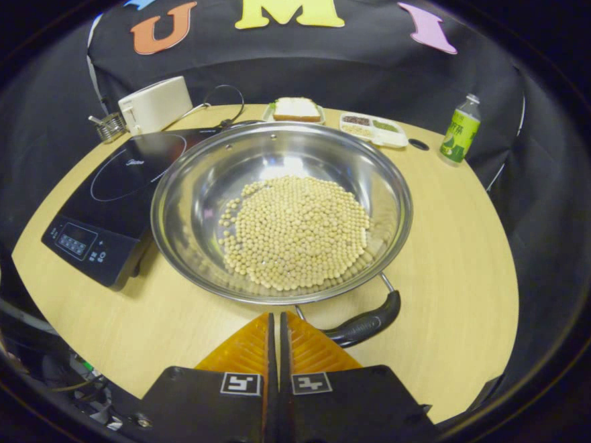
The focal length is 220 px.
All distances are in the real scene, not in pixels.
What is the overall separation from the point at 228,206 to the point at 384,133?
16.10 inches

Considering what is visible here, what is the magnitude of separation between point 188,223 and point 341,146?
0.23 m

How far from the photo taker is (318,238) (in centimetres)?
24.2

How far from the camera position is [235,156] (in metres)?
0.29

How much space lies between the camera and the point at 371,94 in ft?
1.92

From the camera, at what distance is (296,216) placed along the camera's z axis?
26.1cm

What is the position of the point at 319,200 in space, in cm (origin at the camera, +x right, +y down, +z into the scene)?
(3.1, -3.0, 27.6)

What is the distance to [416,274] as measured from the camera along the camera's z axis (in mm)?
227

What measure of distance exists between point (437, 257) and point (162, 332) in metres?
0.35

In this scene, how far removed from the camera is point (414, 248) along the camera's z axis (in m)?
0.25

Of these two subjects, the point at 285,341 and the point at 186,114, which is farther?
the point at 186,114

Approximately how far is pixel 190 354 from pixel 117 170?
362mm

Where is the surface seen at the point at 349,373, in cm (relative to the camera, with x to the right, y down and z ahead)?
(2.4, 6.8, 6.4)

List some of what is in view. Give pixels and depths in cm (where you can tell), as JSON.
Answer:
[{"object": "green bottle", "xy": [460, 129]}, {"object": "pot", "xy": [282, 210], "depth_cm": 26.7}, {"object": "divided dish", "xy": [373, 128], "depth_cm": 45.7}, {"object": "cooktop", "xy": [121, 200], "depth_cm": 23.3}, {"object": "table", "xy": [460, 267]}, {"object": "white appliance", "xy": [155, 104], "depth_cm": 40.3}]

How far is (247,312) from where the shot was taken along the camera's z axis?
0.658 ft

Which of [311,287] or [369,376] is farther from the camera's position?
[311,287]

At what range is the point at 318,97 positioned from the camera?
2.095ft

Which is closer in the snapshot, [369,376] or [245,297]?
[369,376]
